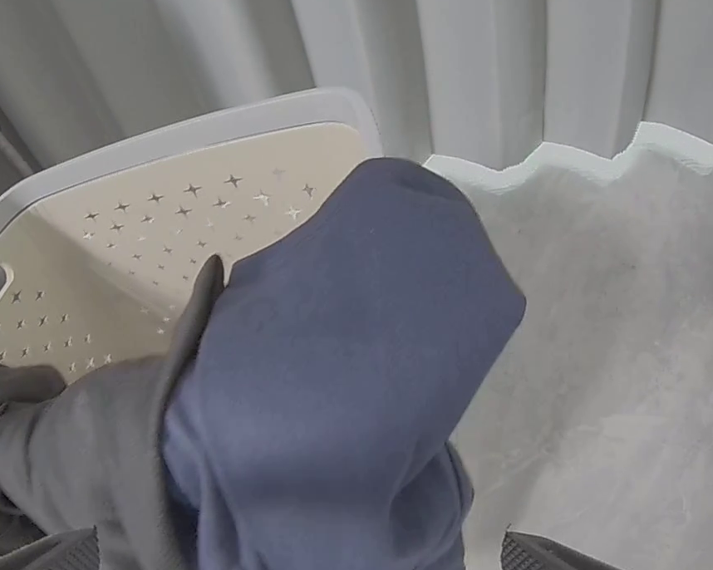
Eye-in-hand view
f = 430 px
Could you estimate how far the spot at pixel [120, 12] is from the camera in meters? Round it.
0.56
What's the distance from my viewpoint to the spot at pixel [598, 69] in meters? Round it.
0.63
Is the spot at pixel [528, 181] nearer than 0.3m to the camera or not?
no
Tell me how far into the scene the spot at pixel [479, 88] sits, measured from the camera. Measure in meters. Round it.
0.67
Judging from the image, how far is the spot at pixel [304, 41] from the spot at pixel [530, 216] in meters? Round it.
0.46
